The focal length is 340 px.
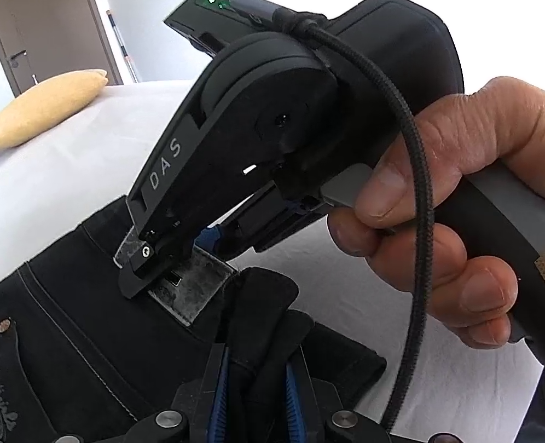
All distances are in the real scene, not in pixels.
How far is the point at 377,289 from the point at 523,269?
0.096 metres

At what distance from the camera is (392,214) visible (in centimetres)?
8.8

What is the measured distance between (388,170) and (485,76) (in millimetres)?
1386

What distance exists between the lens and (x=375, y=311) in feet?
0.516

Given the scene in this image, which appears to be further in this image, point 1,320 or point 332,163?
point 1,320

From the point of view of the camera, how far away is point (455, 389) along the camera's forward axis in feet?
0.383

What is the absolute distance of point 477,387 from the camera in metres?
0.115

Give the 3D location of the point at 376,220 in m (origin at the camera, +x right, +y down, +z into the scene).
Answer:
(0.029, -0.001, 0.091)

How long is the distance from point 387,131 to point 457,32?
4.498ft

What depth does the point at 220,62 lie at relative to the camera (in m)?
0.079

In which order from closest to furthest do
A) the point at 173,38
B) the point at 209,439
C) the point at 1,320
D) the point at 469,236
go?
the point at 209,439, the point at 469,236, the point at 1,320, the point at 173,38

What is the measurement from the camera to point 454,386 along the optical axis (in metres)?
0.119

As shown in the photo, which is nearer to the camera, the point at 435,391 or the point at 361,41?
the point at 361,41

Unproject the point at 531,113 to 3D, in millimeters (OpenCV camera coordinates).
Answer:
(71, -33, 70)

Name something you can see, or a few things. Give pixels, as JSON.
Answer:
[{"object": "yellow pillow", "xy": [41, 106]}]

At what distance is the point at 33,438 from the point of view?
9.9 centimetres

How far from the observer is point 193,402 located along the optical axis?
0.077m

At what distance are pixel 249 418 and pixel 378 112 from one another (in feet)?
0.328
